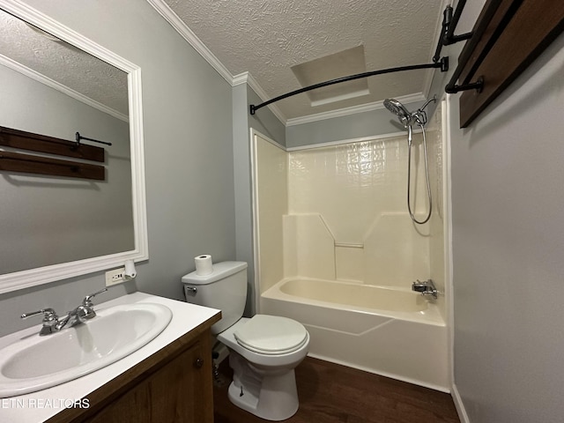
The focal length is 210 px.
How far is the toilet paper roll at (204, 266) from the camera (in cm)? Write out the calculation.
Edge pixels: (203, 254), (203, 275)
Real span ≈ 13.2 cm
Span in the image = 275 - 254 = 21 px
Distance from the camera = focal length · real span / span in the image = 210 · 13.2 / 21 = 132.0 cm
